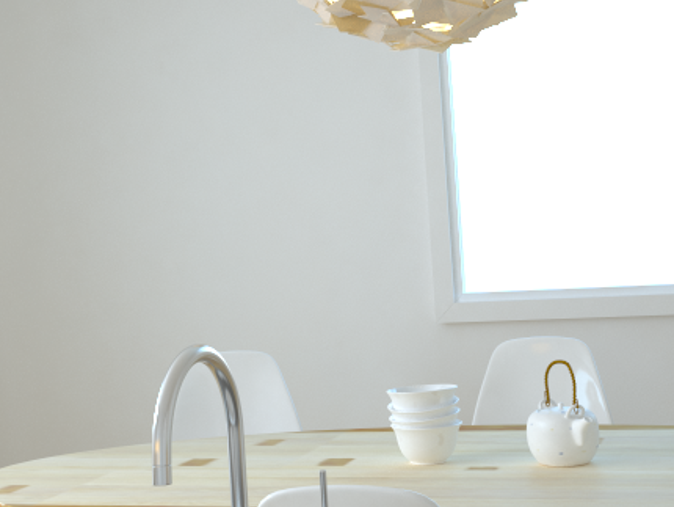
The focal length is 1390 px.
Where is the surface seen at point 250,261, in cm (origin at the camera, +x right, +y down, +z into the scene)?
(-30, 3, 478)

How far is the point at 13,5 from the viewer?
197 inches

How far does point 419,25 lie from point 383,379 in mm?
2144

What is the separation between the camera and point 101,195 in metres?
4.94

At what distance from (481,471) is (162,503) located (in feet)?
2.13

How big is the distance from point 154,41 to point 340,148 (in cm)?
79

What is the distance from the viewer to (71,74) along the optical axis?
495 cm

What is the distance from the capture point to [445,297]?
4.53m

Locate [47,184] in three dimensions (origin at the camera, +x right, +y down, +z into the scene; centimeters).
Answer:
(-105, -25, 500)

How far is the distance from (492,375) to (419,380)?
801 millimetres

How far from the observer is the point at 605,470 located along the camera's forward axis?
279 cm

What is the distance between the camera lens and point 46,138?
16.4 feet

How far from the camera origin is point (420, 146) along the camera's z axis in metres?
4.58

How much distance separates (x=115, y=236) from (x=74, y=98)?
523mm

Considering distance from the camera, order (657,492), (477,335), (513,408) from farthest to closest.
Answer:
(477,335), (513,408), (657,492)

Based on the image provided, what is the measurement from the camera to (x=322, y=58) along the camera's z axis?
4.67 metres

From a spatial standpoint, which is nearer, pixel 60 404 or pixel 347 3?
pixel 347 3

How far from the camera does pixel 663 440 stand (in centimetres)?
310

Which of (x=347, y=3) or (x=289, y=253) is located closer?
(x=347, y=3)

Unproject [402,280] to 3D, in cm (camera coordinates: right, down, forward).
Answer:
(21, 9, 462)

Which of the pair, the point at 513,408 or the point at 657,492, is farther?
the point at 513,408

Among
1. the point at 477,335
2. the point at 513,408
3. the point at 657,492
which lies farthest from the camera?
the point at 477,335

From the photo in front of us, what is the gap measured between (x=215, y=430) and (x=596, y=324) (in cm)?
131
